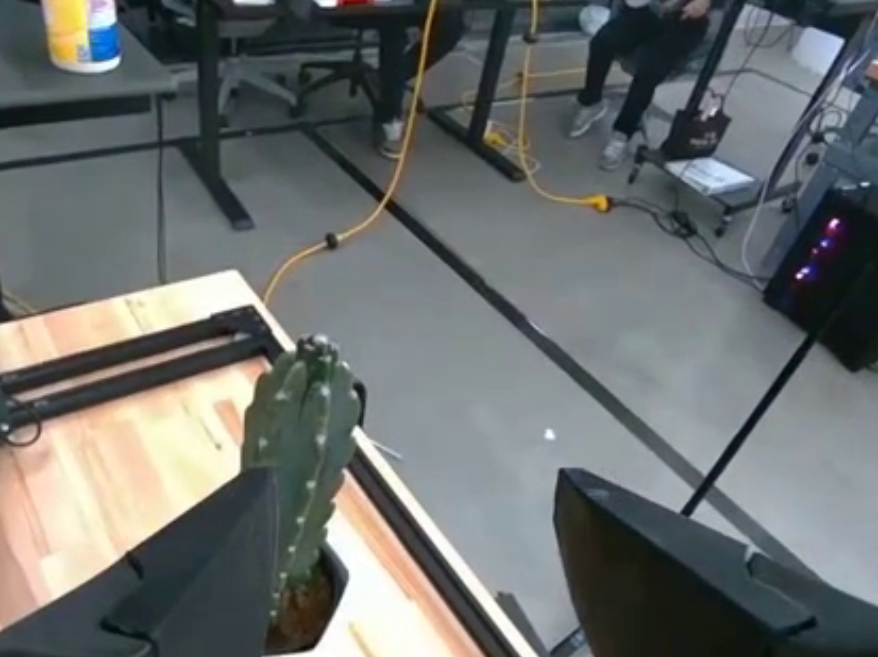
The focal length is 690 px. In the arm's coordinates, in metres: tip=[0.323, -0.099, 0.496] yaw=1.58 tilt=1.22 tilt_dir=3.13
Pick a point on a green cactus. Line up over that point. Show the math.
Green cactus: at (300, 451)
Spot straight below the gripper: below the picture
Gap right in the picture: about -0.029 m
Gap up in the picture: about 0.182 m
Picture right, in the arm's axes = (cos(yaw), sin(yaw)) = (cos(1.58), sin(1.58)) = (-0.009, 1.000)
Picture up, in the arm's axes = (-sin(yaw), cos(yaw)) = (-1.000, -0.009)
Move = gap right * picture right + gap up * picture up = -0.029 * (-0.009, 1.000) + 0.182 * (-1.000, -0.009) = (-0.182, -0.031) m
Target = tip + move = (0.323, -0.099) + (-0.182, -0.031) = (0.141, -0.130) m
Length of the move = sqrt((-0.182)^2 + (-0.031)^2) = 0.185 m
Lined up already (within 0.02 m)? 0.185 >= 0.02, so no
